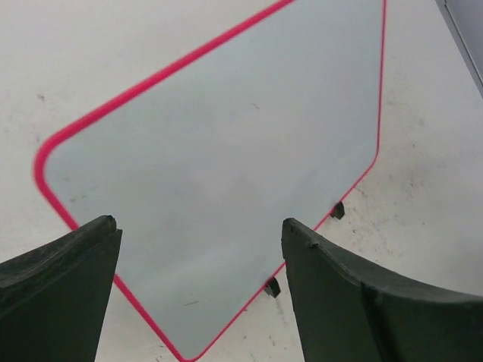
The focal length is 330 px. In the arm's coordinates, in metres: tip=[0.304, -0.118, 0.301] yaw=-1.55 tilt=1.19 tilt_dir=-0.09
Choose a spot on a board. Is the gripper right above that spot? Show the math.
Board: pixel (224, 145)
Spot straight below the gripper: (161, 250)
Error right in the picture ≈ 0.045 m
Error up in the picture ≈ 0.087 m
Picture right, in the arm's axes = (cos(yaw), sin(yaw)) = (cos(-1.55), sin(-1.55)) = (0.021, -1.000)
Picture up, in the arm's axes = (-sin(yaw), cos(yaw)) = (1.000, 0.021)
Move = error right × picture right + error up × picture up = 0.045 × (0.021, -1.000) + 0.087 × (1.000, 0.021) = (0.088, -0.043) m
Goal = tip + move = (0.304, -0.118) + (0.088, -0.043) = (0.392, -0.161) m
Distance to move = √(0.088² + (-0.043)²) = 0.098 m
Lined up (within 0.02 m)? 0.098 ≥ 0.02, so no
